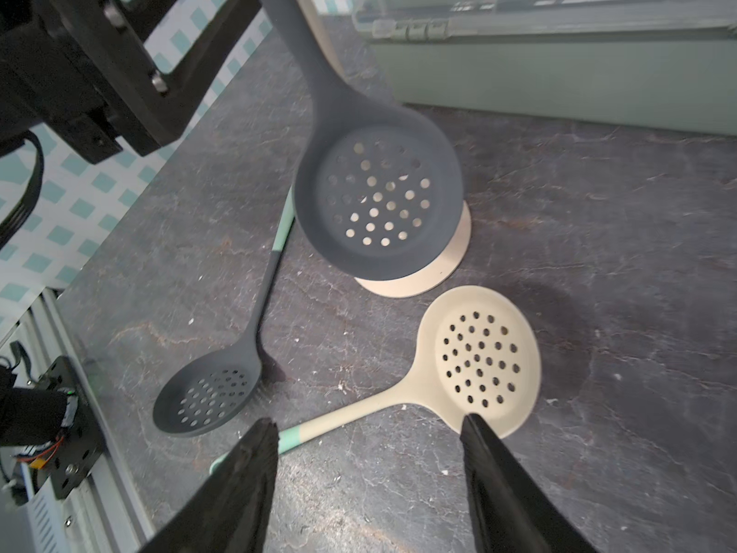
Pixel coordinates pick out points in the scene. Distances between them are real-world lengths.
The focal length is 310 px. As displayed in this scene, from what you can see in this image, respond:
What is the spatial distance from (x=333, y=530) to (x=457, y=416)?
13.4 centimetres

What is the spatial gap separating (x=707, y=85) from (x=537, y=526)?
33.4 centimetres

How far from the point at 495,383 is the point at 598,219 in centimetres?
16.8

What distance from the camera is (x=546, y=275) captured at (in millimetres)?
272

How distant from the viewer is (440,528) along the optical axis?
23.3cm

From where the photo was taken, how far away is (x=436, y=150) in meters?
0.192

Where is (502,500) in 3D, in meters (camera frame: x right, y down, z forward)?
(0.030, 0.047, 0.071)

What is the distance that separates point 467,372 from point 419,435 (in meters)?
0.064

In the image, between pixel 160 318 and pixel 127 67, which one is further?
pixel 160 318

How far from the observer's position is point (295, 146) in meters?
0.479

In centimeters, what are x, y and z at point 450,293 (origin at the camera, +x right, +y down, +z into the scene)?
(6.9, 1.3, 26.2)

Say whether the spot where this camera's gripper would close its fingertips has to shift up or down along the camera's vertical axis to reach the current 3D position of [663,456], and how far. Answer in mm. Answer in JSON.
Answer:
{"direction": "down", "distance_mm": 61}

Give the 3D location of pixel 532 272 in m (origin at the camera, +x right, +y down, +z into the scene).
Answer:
(0.147, -0.004, 0.278)

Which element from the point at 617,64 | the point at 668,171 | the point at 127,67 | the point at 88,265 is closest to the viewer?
the point at 127,67

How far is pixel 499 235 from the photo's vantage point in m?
0.302

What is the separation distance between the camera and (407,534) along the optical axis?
239 millimetres

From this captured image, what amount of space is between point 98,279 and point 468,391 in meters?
0.639

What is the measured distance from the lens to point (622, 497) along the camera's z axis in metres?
0.204

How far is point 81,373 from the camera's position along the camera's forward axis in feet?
1.508

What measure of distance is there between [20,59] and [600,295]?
14.30 inches

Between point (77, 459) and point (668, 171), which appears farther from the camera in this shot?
point (77, 459)

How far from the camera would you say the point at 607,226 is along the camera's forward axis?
26.8cm

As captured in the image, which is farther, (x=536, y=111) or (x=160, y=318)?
(x=160, y=318)

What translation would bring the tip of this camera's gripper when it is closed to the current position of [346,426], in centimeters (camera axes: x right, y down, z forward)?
(-2.1, 8.0, 19.0)

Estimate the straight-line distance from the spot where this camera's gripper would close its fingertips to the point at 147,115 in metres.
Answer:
0.155

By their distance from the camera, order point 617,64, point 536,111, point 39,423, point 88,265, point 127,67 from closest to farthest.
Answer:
1. point 127,67
2. point 617,64
3. point 536,111
4. point 39,423
5. point 88,265

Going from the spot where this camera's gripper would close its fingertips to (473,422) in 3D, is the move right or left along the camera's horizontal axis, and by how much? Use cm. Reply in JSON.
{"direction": "right", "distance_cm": 3.0}
